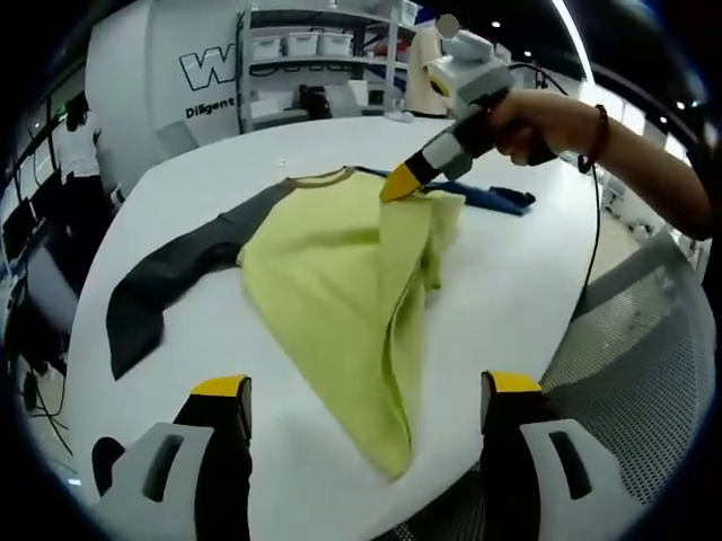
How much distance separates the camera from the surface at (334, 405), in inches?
approximately 5.8 in
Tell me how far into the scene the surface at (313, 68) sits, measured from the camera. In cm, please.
approximately 195.0 cm
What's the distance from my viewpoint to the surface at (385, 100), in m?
approximately 2.199 m
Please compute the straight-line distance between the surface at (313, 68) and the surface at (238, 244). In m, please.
approximately 2.873 m
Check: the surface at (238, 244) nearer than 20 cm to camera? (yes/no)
no
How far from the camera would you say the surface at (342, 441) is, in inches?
approximately 5.1 in
